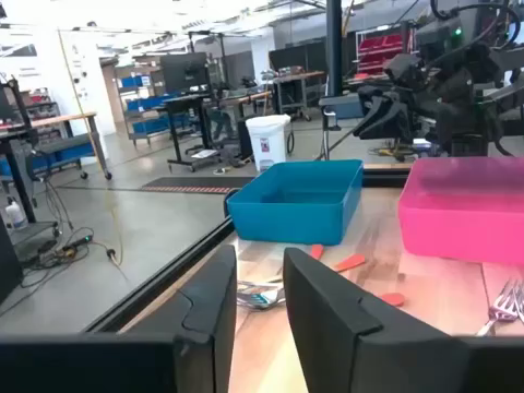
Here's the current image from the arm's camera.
left or right from the jaws to the silver fork seen at <504, 309>: Right.
wrist frame vert delta from the gripper's centerline to the silver fork seen at <504, 309>: Down 16.0 centimeters.
forward gap from fingertips along the approach axis to the silver fork seen at <504, 309>: 18.7 centimeters.
